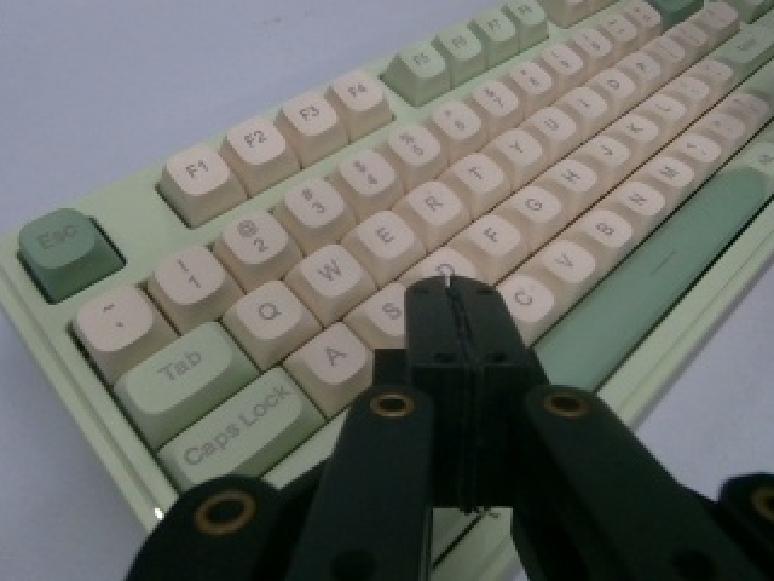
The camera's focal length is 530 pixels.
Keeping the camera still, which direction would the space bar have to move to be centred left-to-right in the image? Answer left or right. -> left
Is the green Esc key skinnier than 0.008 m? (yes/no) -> no
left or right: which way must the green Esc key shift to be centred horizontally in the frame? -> right
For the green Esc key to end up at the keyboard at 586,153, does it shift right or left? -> right
